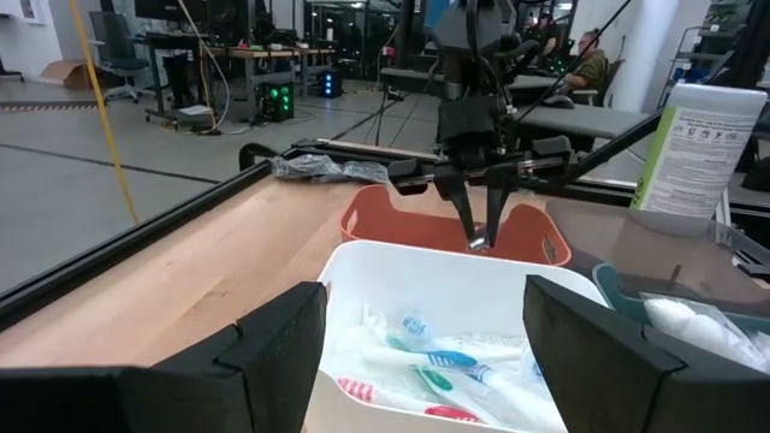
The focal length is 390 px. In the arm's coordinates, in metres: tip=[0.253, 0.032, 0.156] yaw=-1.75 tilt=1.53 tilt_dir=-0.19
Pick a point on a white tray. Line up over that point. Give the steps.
White tray: at (397, 271)
Going straight down, the gripper lands: below the picture
Offset right in the picture ≈ 0.005 m
Offset up in the picture ≈ 0.189 m
Picture right, in the arm's axes = (cos(yaw), sin(yaw)) = (cos(-1.75), sin(-1.75)) = (-0.178, -0.984)
Picture up, in the arm's axes = (-sin(yaw), cos(yaw)) = (0.984, -0.178)
Move = offset right * picture right + offset up * picture up = 0.005 * (-0.178, -0.984) + 0.189 * (0.984, -0.178) = (0.185, -0.039) m
New position = tip + move = (0.253, 0.032) + (0.185, -0.039) = (0.438, -0.007) m
Length of the move = sqrt(0.185^2 + (-0.039)^2) = 0.189 m
Lined up before moving (within 0.02 m)? 0.189 >= 0.02, so no
